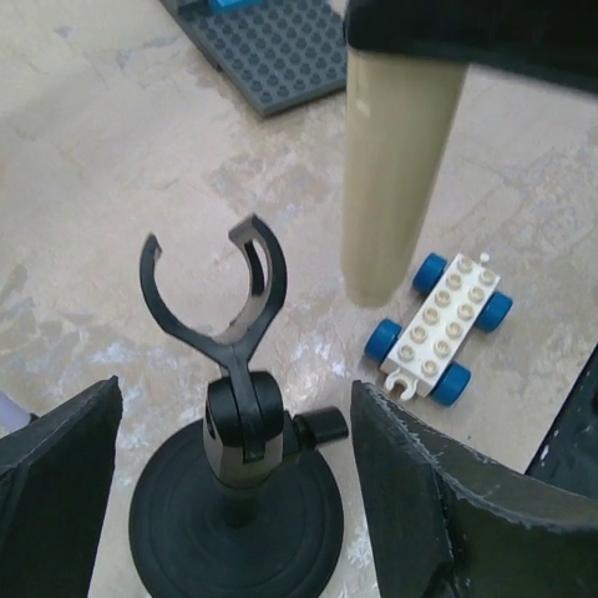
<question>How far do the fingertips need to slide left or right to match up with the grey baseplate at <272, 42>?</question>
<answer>Close to 0.7 in right.</answer>
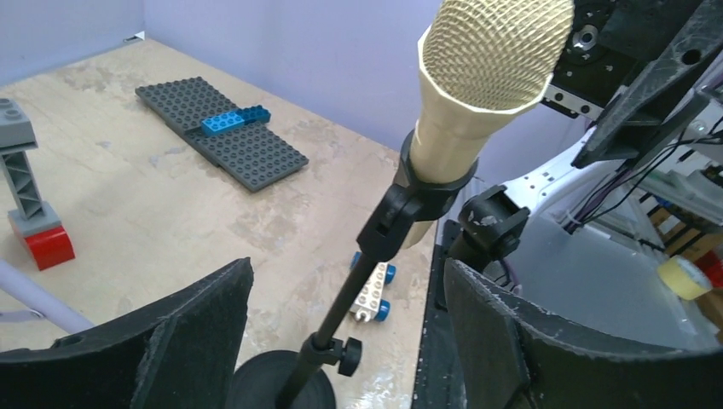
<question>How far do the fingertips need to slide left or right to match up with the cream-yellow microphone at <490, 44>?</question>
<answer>Close to 1.8 in right.</answer>
